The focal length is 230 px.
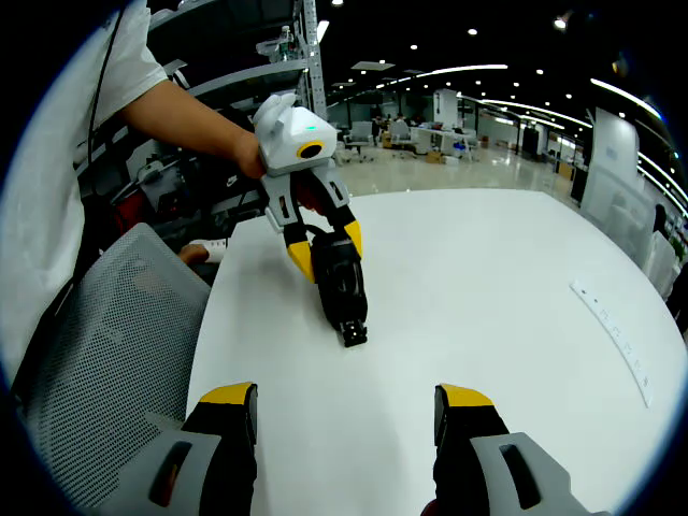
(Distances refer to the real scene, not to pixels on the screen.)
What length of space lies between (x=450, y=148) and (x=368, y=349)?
468.8 cm

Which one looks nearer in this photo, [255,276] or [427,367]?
[427,367]

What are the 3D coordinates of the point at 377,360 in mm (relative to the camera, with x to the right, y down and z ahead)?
(30, 86, 211)

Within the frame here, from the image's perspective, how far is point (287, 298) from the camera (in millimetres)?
299

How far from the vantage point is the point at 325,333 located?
0.805ft

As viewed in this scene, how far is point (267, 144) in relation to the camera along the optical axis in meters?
0.203

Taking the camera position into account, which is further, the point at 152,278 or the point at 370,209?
the point at 370,209

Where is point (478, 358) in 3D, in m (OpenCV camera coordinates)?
(0.136, 0.088, 0.194)

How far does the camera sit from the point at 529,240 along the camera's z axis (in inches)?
14.23

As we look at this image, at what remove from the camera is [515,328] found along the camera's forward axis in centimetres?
21.3

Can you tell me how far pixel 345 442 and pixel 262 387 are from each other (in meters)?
0.096

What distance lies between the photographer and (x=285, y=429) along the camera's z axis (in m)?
0.156

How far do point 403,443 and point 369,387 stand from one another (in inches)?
2.45

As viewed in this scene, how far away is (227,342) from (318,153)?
0.241 m

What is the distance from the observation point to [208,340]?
24.4 centimetres

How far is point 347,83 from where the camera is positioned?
13.821 ft

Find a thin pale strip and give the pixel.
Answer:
(610,325)

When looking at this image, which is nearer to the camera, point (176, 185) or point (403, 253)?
point (403, 253)
